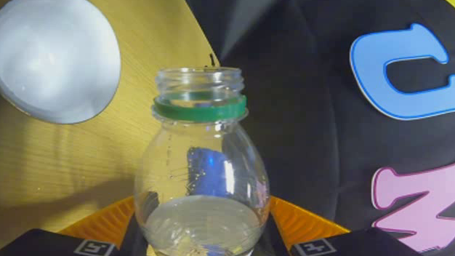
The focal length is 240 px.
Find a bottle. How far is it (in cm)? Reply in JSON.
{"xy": [203, 182], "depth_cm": 8.9}
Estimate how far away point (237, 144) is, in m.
0.094
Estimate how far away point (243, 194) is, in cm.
9.2
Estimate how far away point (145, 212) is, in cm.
9.7
